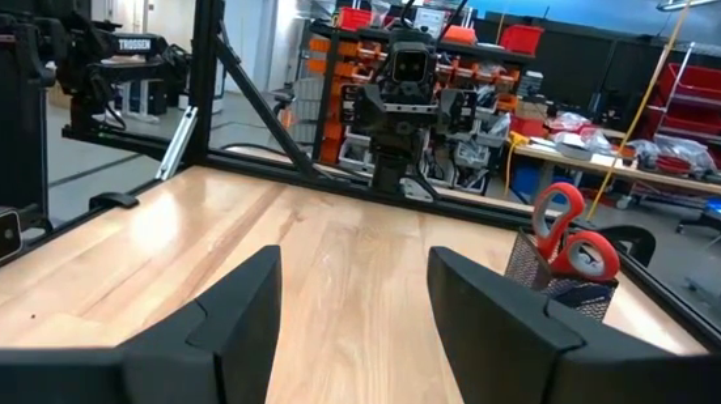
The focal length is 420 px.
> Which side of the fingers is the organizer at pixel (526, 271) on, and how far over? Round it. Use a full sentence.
Measured sideways from the fingers, the position of the organizer at pixel (526, 271) is 19 centimetres to the right.
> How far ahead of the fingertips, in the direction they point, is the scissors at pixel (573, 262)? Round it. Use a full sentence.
The forward offset of the scissors at pixel (573, 262) from the gripper's fingertips along the approach axis is 20 centimetres.
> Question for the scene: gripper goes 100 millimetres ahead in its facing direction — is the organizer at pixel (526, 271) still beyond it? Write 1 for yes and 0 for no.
1
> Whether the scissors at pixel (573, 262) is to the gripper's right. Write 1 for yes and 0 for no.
1
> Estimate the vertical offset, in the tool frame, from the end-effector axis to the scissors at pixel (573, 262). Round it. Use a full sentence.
The gripper's vertical error to the scissors at pixel (573, 262), expressed in its own frame, is 12 centimetres down.
